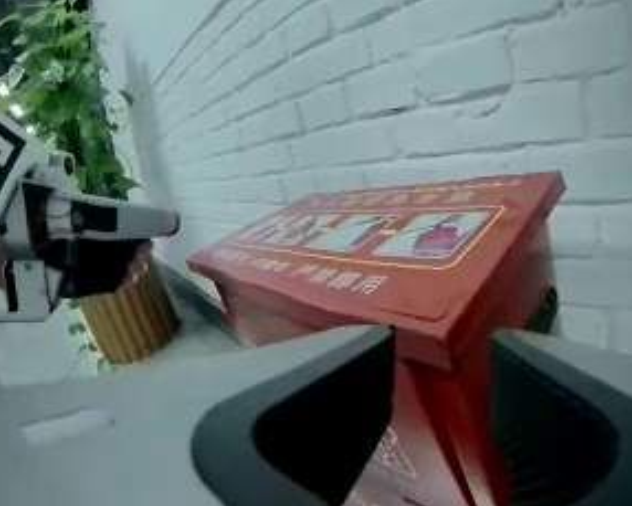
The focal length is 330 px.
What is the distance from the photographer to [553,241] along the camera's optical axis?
287mm

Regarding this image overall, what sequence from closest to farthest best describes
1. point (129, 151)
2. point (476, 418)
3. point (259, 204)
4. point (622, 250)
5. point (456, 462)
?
point (476, 418)
point (456, 462)
point (622, 250)
point (259, 204)
point (129, 151)

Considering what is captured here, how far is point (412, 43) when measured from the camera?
1.033ft

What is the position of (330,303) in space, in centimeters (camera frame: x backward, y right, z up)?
(-18.0, 0.7, -2.6)

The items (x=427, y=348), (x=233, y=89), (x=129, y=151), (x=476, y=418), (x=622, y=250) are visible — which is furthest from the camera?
(x=129, y=151)

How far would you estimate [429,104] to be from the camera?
0.334 m

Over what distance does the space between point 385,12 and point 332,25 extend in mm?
101

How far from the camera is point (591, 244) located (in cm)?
25.6

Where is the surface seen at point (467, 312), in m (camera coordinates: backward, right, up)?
(-0.140, 0.065, -0.029)

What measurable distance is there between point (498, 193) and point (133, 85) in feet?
5.777

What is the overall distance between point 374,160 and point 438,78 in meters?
0.155

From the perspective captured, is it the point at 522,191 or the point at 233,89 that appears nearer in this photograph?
the point at 522,191

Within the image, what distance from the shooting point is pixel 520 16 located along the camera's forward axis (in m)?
0.210

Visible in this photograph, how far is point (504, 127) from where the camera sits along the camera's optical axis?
275 millimetres

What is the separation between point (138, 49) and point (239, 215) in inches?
38.31

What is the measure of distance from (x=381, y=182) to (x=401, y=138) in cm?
7.8

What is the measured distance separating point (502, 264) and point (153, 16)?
1328 mm

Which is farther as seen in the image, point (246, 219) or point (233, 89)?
point (246, 219)

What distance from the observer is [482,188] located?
24.3 centimetres

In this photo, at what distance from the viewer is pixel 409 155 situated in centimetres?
38.9

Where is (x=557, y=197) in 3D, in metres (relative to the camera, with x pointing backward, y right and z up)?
(-0.202, 0.177, 0.034)

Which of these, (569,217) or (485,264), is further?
(569,217)

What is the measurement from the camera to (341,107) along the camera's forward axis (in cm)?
44.9
